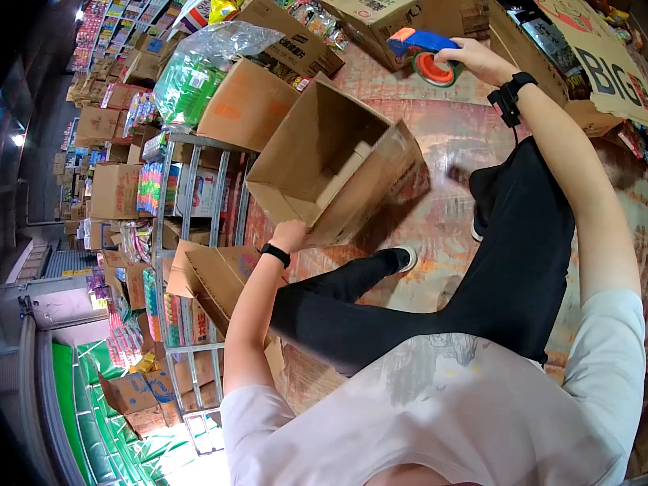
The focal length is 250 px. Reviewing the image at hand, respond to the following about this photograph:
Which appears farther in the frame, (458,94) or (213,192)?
(213,192)

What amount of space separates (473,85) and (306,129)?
2.161 feet

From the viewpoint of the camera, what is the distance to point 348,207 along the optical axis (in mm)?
689

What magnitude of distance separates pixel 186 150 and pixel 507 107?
133.9 centimetres

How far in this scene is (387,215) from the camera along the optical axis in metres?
0.92

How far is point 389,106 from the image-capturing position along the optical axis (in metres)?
0.89

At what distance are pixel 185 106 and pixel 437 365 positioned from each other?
0.87 meters

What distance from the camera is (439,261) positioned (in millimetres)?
821

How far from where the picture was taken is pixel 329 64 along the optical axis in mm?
943

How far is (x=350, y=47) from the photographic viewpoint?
94.9 cm

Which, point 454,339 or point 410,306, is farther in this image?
point 410,306

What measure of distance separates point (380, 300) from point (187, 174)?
111.9 centimetres

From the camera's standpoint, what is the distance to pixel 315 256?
110.9 cm

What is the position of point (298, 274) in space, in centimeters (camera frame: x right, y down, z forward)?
(-12.2, 14.9, 118.1)

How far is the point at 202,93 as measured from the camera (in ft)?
1.88

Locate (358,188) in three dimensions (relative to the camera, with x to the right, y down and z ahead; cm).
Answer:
(9.1, -14.5, 64.9)

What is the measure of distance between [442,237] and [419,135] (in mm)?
398

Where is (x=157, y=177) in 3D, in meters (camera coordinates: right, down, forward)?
(-0.914, -0.355, 1.097)

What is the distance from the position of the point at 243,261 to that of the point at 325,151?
1.924 ft

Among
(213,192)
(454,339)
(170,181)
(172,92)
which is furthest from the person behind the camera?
(213,192)

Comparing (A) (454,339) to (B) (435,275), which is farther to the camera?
(B) (435,275)

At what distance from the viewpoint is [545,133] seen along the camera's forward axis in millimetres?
195

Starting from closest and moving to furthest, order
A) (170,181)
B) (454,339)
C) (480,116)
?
(454,339)
(480,116)
(170,181)
